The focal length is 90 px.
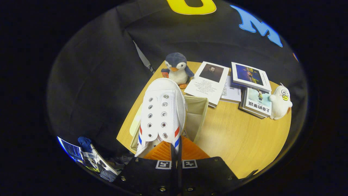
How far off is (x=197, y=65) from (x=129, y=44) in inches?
27.73

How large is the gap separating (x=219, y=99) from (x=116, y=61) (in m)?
0.88

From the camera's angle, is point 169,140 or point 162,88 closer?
point 169,140

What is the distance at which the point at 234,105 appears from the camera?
1.269ft

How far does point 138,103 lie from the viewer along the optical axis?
54.8 cm

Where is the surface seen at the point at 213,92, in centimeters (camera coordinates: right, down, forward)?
(16.3, -4.5, 37.2)

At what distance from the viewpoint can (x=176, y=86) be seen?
155mm

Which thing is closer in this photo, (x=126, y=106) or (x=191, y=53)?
(x=191, y=53)

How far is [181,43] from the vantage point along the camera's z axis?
53.2cm

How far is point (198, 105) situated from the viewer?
30.8 cm

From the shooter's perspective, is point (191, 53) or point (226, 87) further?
point (191, 53)

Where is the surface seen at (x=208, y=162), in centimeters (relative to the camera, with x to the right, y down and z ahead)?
(2.9, 6.5, 6.0)

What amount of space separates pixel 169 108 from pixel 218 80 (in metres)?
0.36

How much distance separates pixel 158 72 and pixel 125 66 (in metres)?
0.38

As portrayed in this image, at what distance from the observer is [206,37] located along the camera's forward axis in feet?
1.32

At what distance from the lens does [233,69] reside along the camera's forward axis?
37.3 cm

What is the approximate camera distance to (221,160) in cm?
6.0
